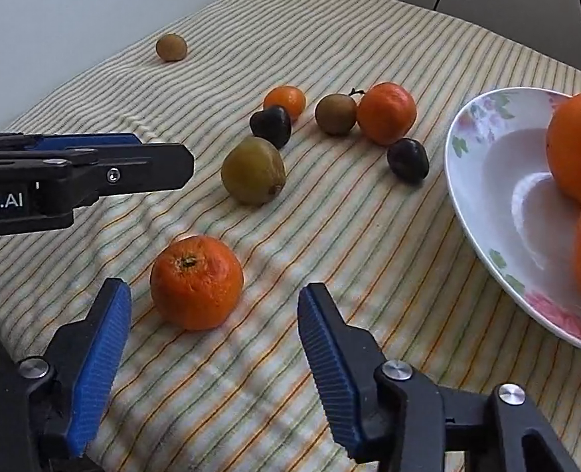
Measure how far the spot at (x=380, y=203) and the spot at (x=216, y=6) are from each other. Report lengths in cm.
About 31.6 centimetres.
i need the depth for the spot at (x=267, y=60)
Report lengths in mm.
312 millimetres, roughly.
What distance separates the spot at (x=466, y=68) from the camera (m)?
Roughly 0.291 metres.
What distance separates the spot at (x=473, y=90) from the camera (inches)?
Approximately 10.8 inches.
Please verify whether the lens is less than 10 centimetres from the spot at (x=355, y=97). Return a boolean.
false
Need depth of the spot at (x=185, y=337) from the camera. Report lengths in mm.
Maybe 169 millimetres.
